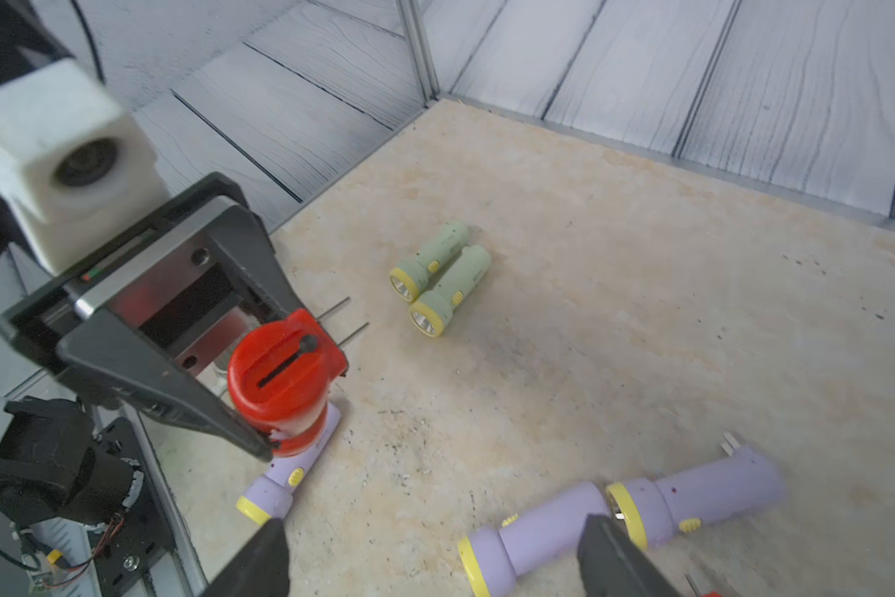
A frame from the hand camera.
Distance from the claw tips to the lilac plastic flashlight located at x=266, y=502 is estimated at 36 centimetres.
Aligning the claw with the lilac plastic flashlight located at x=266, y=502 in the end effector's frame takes 16 centimetres to the left and 25 centimetres down.
